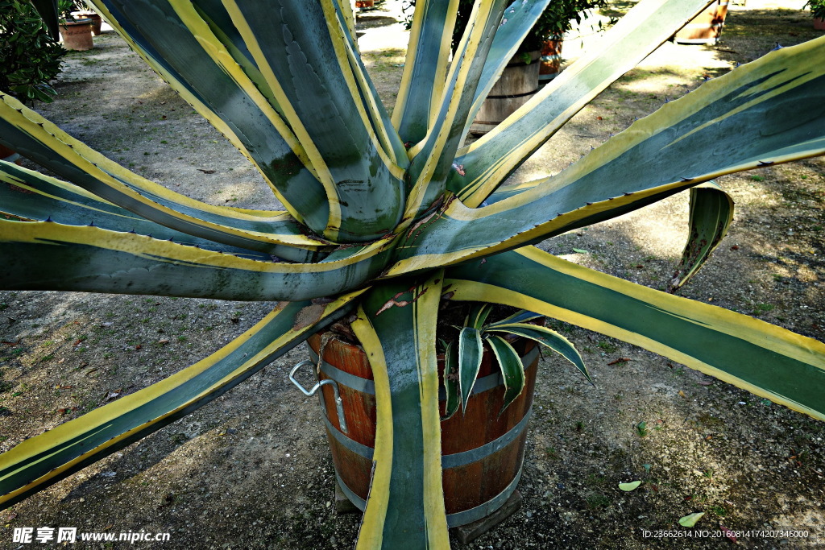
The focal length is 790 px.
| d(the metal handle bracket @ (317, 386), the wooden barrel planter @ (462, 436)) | 0.4 meters |
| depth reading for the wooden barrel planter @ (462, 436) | 1.9 meters |
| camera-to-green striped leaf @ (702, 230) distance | 1.9 meters |
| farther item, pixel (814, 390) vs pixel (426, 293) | pixel (426, 293) |
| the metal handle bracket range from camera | 1.8 meters |
